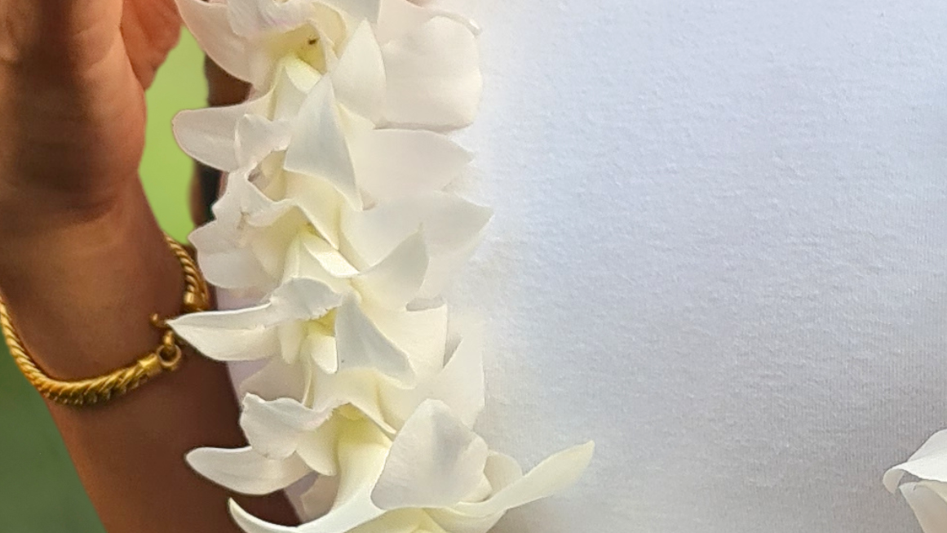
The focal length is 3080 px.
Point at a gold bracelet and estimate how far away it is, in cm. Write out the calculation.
Position in the image: (120, 375)
Edge pixels: (33, 387), (209, 301)
Size in pixels = sqrt((209 - 33)^2 + (387 - 301)^2) = 196 px
Real size: about 5.3 cm
Distance = focal length * real size / size in pixels = 3080 * 5.3 / 196 = 83.3 cm
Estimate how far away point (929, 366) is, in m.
0.665
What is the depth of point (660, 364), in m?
0.698
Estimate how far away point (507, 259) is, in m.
0.721
